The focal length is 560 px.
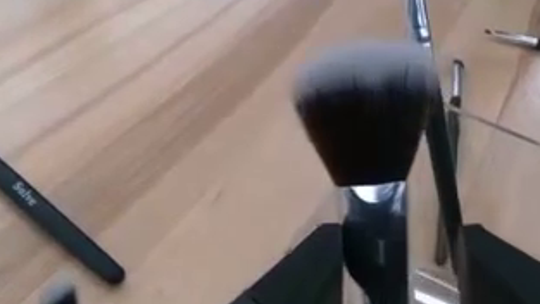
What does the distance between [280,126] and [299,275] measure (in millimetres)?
179

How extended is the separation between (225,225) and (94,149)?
0.208 feet

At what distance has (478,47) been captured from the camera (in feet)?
1.074

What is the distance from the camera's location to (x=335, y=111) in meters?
0.091

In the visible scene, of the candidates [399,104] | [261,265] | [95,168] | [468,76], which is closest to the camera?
[399,104]

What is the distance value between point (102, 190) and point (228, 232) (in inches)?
1.98

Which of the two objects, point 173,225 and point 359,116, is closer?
point 359,116

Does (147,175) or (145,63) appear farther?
(145,63)

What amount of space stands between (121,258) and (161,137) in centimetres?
6.1

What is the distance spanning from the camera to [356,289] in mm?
97

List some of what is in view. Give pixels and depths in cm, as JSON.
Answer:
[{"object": "fluffy-headed makeup brush", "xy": [368, 168], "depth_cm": 9.4}]

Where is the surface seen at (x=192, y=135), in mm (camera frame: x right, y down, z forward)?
(-32, -7, 247)

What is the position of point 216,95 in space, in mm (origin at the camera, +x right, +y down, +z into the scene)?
(-24, -26, 267)

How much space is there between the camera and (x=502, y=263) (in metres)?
0.082

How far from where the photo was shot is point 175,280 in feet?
0.645

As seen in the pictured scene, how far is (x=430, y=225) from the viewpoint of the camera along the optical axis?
224 mm

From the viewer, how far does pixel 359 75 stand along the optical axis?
3.56 inches

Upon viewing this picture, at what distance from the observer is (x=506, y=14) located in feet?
1.192
